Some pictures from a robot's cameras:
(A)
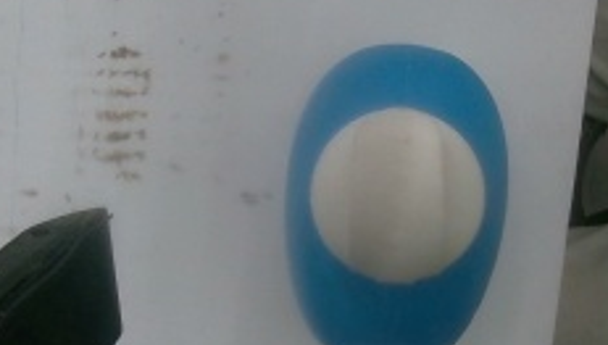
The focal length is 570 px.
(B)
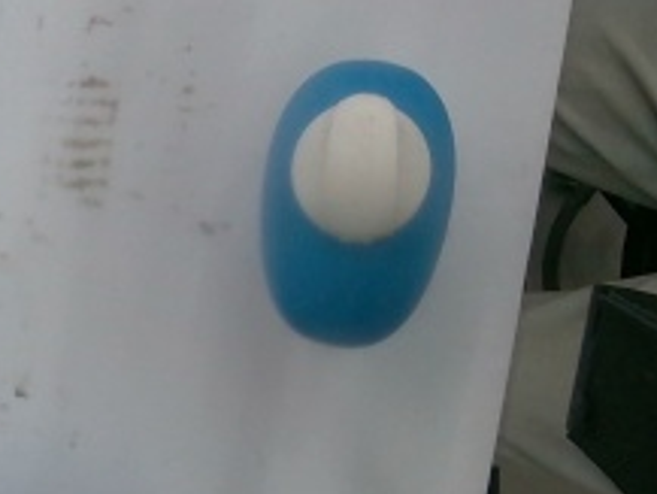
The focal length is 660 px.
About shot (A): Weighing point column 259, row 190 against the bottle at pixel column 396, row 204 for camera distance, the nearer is the bottle at pixel column 396, row 204.
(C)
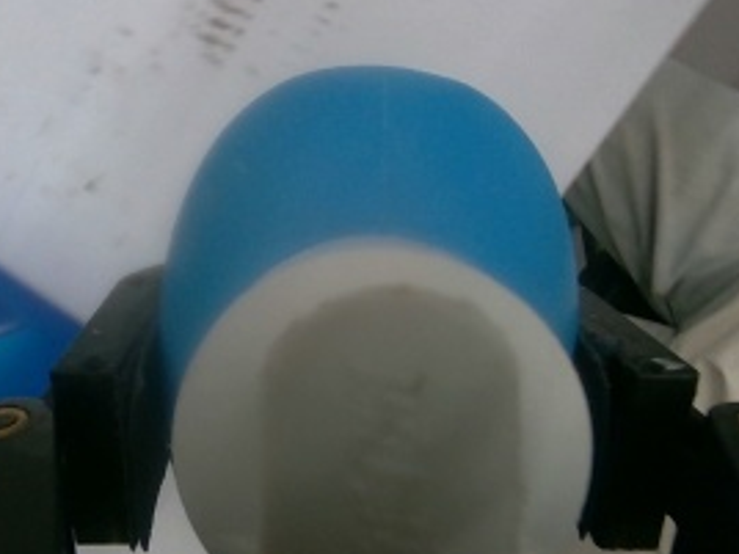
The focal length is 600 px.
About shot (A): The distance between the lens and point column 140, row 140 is 314 mm.
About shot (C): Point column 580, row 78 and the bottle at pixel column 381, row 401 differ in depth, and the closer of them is the bottle at pixel column 381, row 401.
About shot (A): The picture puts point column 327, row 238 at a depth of 111 mm.
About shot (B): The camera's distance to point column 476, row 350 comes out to 351 mm.
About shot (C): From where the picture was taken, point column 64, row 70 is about 368 mm away.
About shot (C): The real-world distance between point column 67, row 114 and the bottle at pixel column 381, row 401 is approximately 390 mm.
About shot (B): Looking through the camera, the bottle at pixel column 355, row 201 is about 159 mm away.
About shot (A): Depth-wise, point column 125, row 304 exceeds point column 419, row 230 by 214 mm.
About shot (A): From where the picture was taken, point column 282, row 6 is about 301 mm away.
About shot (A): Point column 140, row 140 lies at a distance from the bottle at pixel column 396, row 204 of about 238 mm.
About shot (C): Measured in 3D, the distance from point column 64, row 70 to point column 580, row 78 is 327 mm.
